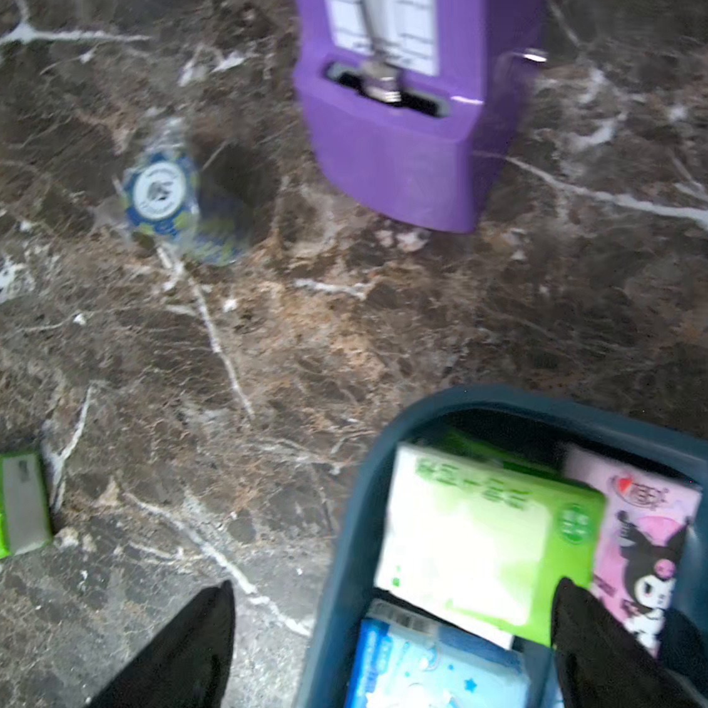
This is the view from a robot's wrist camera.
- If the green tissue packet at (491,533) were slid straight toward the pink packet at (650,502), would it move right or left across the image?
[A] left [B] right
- B
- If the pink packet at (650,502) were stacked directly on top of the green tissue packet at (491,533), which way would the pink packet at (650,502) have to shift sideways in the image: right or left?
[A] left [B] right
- A
